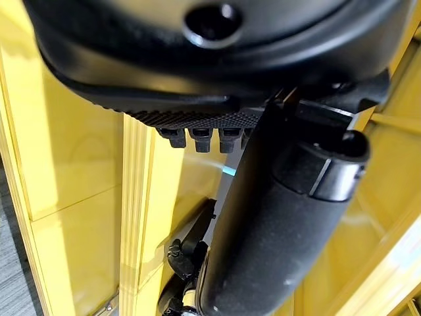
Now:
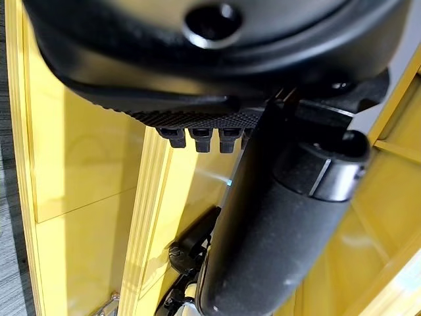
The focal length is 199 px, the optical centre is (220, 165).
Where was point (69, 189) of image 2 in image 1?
[61, 186]
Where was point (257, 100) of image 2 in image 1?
on the gripper
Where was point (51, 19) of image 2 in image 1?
on the gripper
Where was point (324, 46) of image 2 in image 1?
on the gripper
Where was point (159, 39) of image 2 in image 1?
on the gripper
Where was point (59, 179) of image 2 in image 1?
[50, 176]
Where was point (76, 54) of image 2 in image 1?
on the gripper
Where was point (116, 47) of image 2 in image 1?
on the gripper
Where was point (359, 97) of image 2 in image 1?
on the gripper
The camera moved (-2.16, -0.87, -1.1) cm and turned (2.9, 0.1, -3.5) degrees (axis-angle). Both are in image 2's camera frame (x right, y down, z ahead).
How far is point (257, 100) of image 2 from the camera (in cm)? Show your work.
In image 1: it moves with the camera, so can't triangulate
Depth by eye ≈ 5.7 cm
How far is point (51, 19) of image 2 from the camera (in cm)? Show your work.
In image 1: it moves with the camera, so can't triangulate
Depth by eye ≈ 4.0 cm
